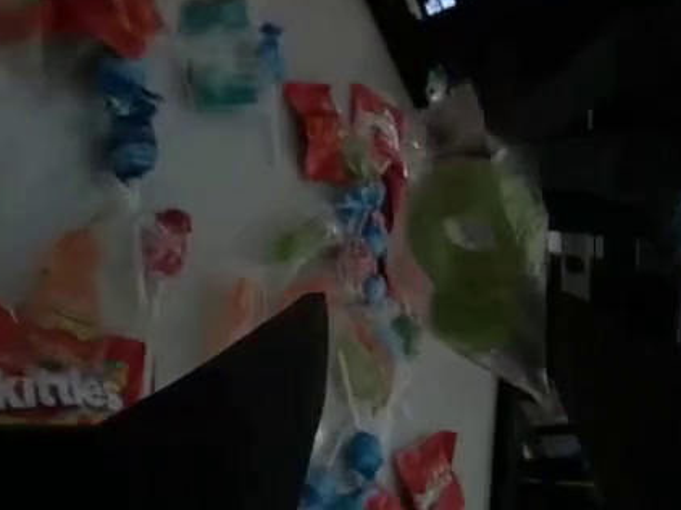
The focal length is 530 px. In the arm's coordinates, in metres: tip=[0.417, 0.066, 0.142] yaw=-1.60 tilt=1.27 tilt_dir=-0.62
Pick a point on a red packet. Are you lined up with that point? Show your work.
Red packet: at (421, 462)
Going straight down, the gripper lands at: (42, 390)
Error right in the picture ≈ 0.291 m
Error up in the picture ≈ 0.012 m (measured parallel to the ground, though from here the point appears below the landing spot)
Picture right, in the arm's axes = (cos(yaw), sin(yaw)) = (cos(-1.60), sin(-1.60)) = (-0.029, -1.000)
Picture up, in the arm's axes = (-sin(yaw), cos(yaw)) = (1.000, -0.029)
Move = error right × picture right + error up × picture up = 0.291 × (-0.029, -1.000) + 0.012 × (1.000, -0.029) = (0.004, -0.291) m
Target = tip + move = (0.417, 0.066) + (0.004, -0.291) = (0.421, -0.225) m
Length of the move = √(0.004² + (-0.291)²) = 0.291 m
Lined up (within 0.02 m)? 0.291 ≥ 0.02, so no
